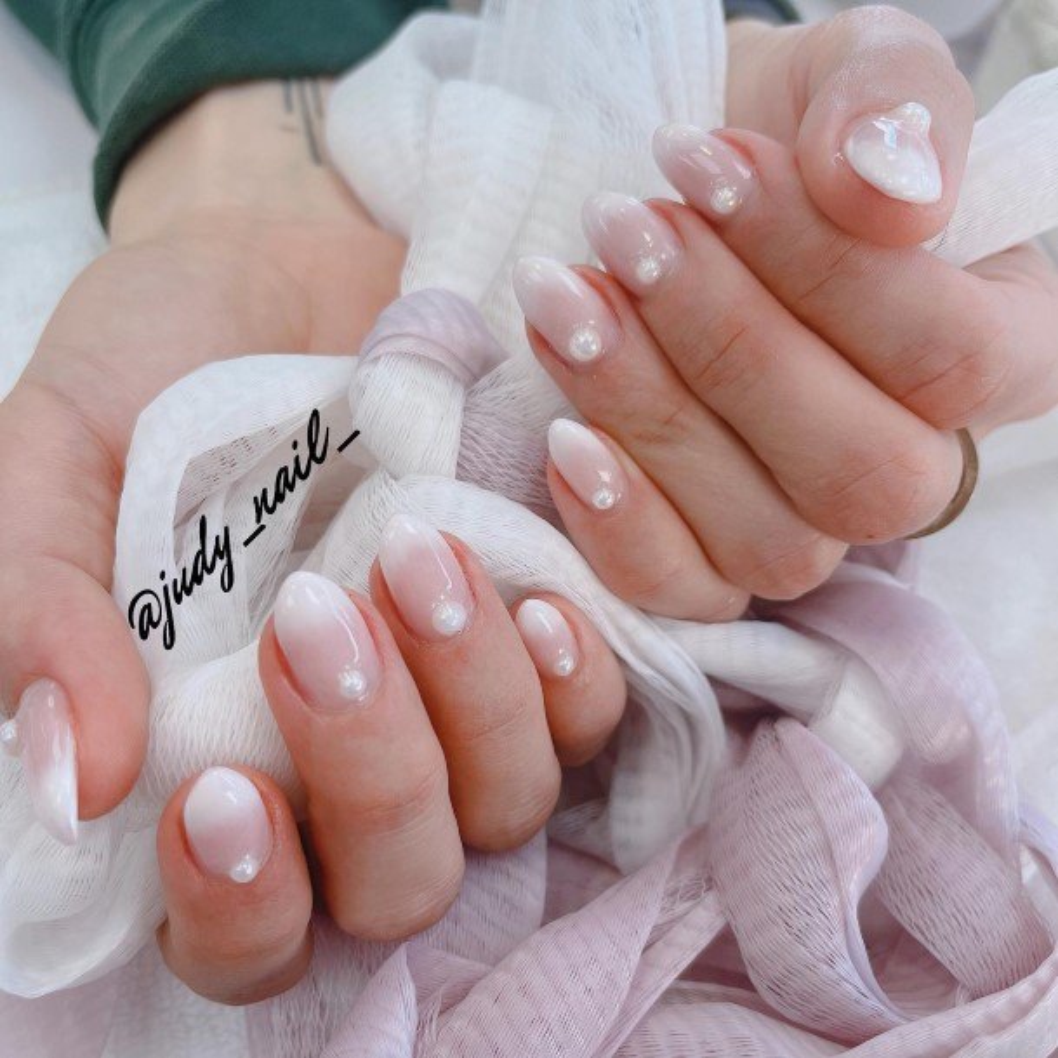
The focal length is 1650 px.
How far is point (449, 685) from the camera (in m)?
0.18
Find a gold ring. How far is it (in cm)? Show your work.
Pixel: (961, 490)
Edges: (930, 535), (972, 436)
Apparent span = √((972 − 930)² + (535 − 436)²) = 108 px
Actual span ≈ 1.3 cm
Distance from the camera = focal length × actual span ÷ apparent span = 1650 × 1.3 ÷ 108 = 19.9 cm
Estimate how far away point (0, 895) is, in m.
0.17
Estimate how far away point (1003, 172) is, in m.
0.19
